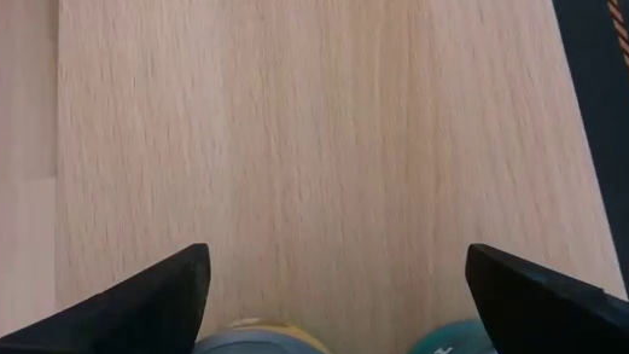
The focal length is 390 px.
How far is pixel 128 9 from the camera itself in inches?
6.03

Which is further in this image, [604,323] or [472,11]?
[472,11]

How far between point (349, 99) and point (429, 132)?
0.032m

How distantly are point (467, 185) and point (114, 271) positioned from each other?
0.128 m

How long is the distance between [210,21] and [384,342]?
0.134 meters

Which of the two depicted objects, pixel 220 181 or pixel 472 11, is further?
pixel 472 11

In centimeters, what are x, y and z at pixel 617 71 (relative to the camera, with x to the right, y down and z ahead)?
(98.4, -34.0, 129.5)

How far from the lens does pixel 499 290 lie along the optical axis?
93 mm

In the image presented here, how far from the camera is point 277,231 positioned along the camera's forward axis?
137 mm

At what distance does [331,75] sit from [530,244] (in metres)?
0.095

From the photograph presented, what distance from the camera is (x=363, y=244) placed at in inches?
5.41

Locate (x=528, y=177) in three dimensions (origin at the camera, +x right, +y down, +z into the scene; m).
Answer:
(0.079, 0.000, 0.146)

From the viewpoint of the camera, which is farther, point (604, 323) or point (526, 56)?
point (526, 56)

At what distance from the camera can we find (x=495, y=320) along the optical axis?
9.4 centimetres

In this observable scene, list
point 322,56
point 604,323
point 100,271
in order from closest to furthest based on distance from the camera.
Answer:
point 604,323 < point 100,271 < point 322,56

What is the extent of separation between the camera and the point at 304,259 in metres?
0.135

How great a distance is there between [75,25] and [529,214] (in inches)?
7.25

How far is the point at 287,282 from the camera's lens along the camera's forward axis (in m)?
0.132

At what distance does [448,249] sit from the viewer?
0.454 ft

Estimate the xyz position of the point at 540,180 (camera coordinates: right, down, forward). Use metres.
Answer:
(0.083, 0.001, 0.146)

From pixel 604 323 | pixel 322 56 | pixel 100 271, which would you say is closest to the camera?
pixel 604 323

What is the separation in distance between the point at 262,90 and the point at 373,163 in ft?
0.163

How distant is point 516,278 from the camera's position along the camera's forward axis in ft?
0.282
